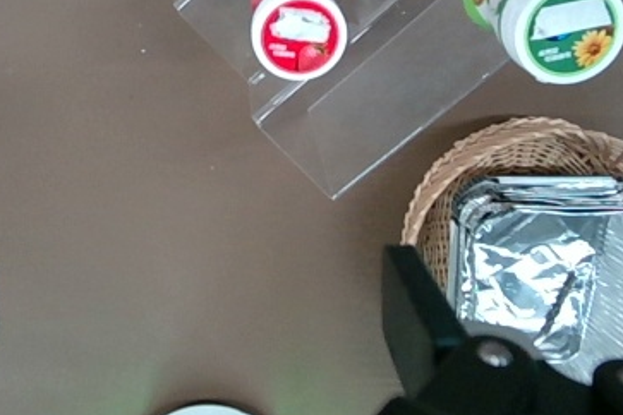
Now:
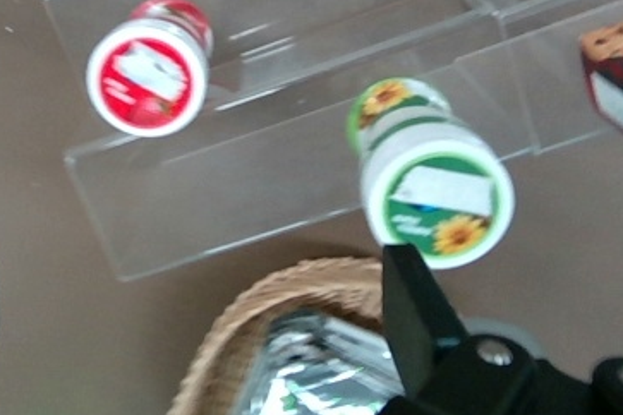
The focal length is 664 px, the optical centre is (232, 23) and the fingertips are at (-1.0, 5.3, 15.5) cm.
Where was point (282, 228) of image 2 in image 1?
[442, 109]
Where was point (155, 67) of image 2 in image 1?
[303, 21]
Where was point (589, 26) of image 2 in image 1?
out of view
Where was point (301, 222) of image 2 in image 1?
[453, 101]
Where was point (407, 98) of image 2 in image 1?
out of view
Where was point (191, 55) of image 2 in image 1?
[326, 1]
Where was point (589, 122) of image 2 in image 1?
out of view
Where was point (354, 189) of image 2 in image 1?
[493, 51]
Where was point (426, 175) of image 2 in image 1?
[550, 12]
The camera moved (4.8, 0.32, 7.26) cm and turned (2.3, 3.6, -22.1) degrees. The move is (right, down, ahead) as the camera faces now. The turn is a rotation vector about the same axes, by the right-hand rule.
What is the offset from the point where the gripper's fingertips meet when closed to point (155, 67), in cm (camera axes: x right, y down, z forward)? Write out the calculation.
Match in image 1: (303, 21)
Lens distortion: small
Corrected for the turn = (303, 21) rotated by (-2.3, -3.6, 22.1) degrees = (253, 66)
Disparity in x = 253 - 155 = 98 px
Pixels from centre = 253 - 232 = 21 px
Depth = (focal length * move right - pixels from centre * move ahead) / disparity = (664 * 4.8 - 21 * 7.26) / 98 = (3187.2 - 152.46) / 98 = 3034.74 / 98 = 31.0 cm
Right of the camera = (x - centre x) * depth / focal length = (155 - 232) * 31.0 / 664 = -3.6 cm
Down from the camera = (y - centre y) * depth / focal length = (67 - 23) * 31.0 / 664 = 2.1 cm
From the fingertips = (right, down, depth) - fingertips = (-3.6, 2.1, 31.0) - (-1.0, 5.3, 15.5) = (-2.6, -3.2, 15.5) cm
Would the fingertips close on that exact spot? no
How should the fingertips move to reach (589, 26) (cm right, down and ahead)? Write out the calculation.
Match in image 1: out of view, so can't triangulate
Estimated depth: about 31.7 cm
Right of the camera: about 17.2 cm
Down from the camera: about 0.2 cm
From the fingertips = (right, down, depth) - fingertips = (17.2, 0.2, 31.7) - (-1.0, 5.3, 15.5) = (18.2, -5.1, 16.2) cm
Would the fingertips close on that exact spot? no
